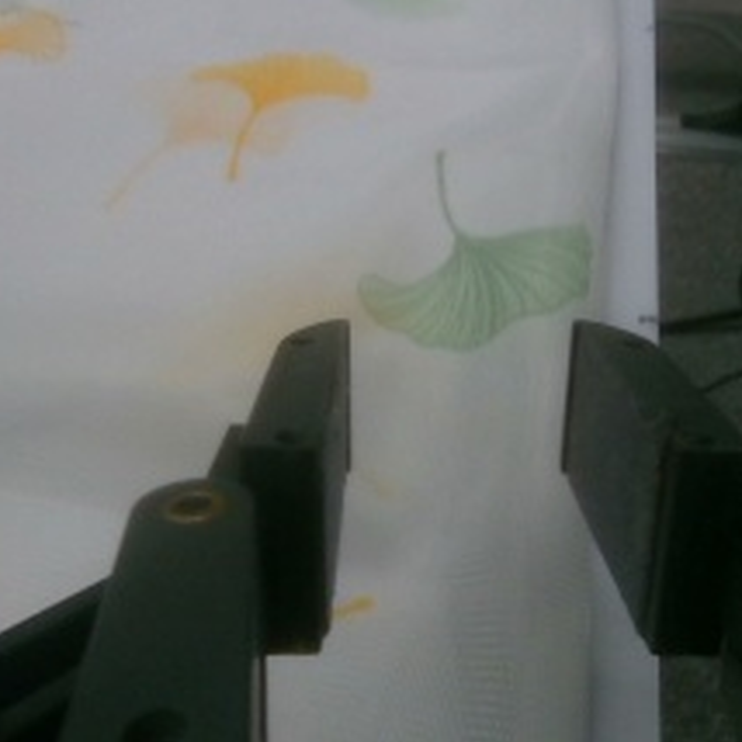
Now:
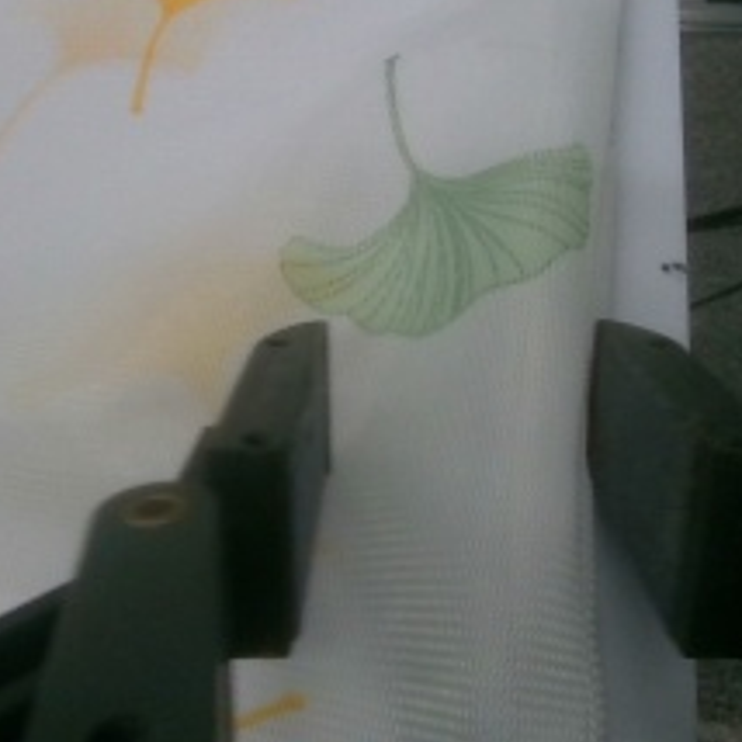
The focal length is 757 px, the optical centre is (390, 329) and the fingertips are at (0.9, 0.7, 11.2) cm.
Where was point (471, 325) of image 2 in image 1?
[503, 335]
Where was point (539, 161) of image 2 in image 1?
[551, 232]
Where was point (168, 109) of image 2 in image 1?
[257, 179]
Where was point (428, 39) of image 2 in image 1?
[466, 141]
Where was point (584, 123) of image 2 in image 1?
[584, 209]
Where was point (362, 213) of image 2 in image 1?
[417, 261]
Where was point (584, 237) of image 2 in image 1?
[585, 290]
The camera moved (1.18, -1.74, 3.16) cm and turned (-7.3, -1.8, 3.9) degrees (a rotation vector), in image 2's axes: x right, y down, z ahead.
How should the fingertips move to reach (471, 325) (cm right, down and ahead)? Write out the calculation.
In image 1: (503, 335)
Lens distortion: small
Corrected for the turn = (503, 335) rotated by (7.3, 1.8, -3.9) degrees = (525, 229)
Disparity in y = 229 − 325 = -96 px
Pixels from centre = 229 − 329 = -100 px
Depth = (focal length × move down − pixels from centre × move ahead) / disparity = (757 × (-1.74) − (-100) × 3.16) / (-96) = (-1317.18 − (-316)) / (-96) = -1001.18 / (-96) = 10.4 cm
Right of the camera = (x − centre x) × depth / focal length = (471 − 390) × 10.4 / 757 = 1.1 cm
Down from the camera = (y − centre y) × depth / focal length = (325 − 329) × 10.4 / 757 = -0.1 cm
From the fingertips = (right, down, depth) − fingertips = (1.1, -0.1, 10.4) − (0.9, 0.7, 11.2) = (0.2, -0.8, -0.8) cm
Between the fingers? yes
